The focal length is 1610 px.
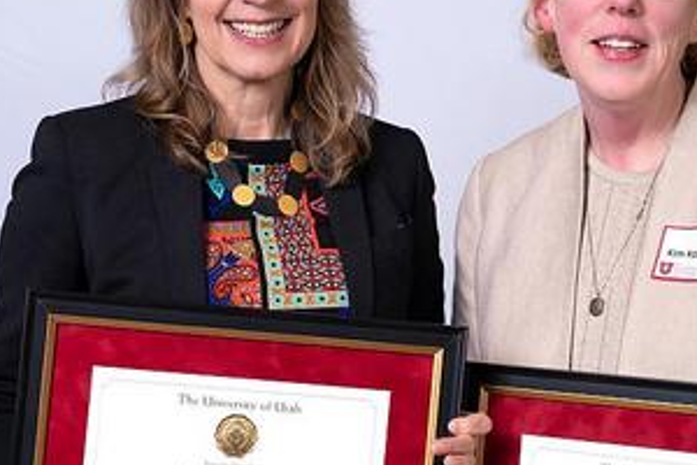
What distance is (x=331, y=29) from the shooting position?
236 cm

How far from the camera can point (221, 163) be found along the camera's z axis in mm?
2192

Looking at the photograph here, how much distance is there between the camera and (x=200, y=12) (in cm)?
222

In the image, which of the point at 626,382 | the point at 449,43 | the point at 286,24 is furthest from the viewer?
the point at 449,43

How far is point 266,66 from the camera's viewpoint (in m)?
2.19

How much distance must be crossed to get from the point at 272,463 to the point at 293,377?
0.10 metres

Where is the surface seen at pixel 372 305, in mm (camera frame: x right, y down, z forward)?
(33, 98, 2170)

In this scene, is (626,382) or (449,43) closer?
(626,382)

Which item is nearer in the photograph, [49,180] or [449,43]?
[49,180]

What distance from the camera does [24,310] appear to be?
2.03m

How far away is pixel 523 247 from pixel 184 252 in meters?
0.47

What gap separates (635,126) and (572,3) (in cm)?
19

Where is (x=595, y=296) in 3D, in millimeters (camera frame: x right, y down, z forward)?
(328, 85, 2126)

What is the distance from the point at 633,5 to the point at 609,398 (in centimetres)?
53

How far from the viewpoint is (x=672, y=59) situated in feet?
6.90

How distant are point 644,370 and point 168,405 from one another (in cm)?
59

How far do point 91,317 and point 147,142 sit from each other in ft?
1.17

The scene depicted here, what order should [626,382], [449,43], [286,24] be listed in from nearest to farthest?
1. [626,382]
2. [286,24]
3. [449,43]

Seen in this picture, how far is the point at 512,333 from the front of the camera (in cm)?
220

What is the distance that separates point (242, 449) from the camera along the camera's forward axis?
1.92 metres

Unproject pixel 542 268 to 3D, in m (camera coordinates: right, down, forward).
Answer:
(0.26, 0.05, 2.18)

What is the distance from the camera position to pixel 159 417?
1.92 meters
